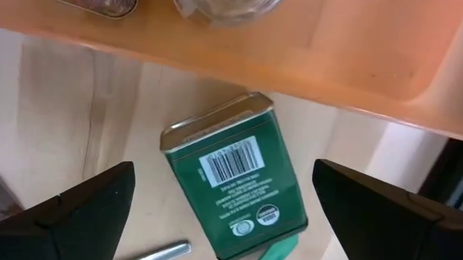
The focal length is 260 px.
In the image from the wrist camera, what shift lines the gripper up on the green ground black pepper tin @ <222, 147>?
0.3 cm to the left, 0.4 cm up
